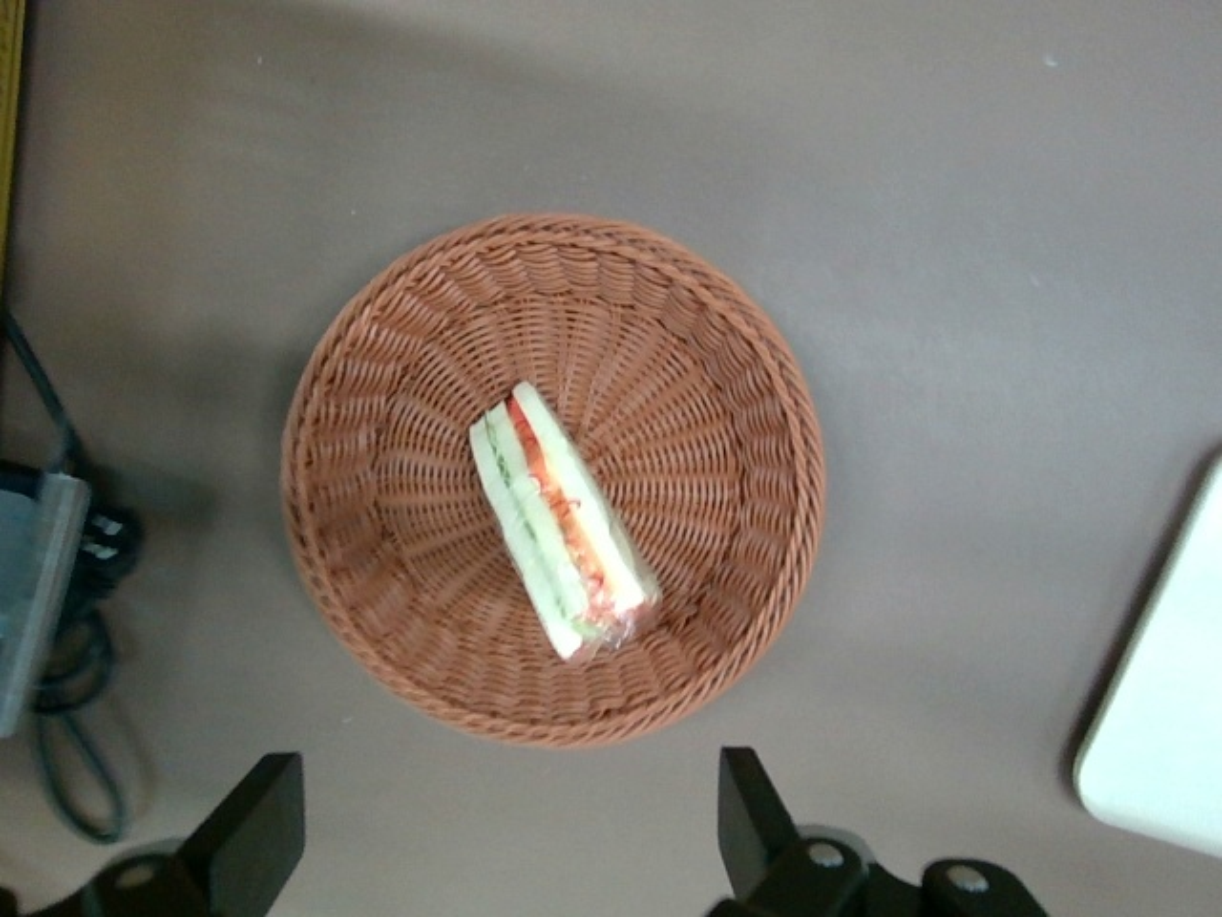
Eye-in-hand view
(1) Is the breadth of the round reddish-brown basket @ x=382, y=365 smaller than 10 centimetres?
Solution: no
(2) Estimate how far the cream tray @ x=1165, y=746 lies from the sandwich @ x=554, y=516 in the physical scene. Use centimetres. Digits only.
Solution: 43.6
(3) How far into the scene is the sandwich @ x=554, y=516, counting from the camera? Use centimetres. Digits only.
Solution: 36.3
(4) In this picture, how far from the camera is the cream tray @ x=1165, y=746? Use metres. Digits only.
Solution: 0.481
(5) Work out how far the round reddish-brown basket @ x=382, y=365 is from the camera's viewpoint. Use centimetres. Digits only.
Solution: 41.4
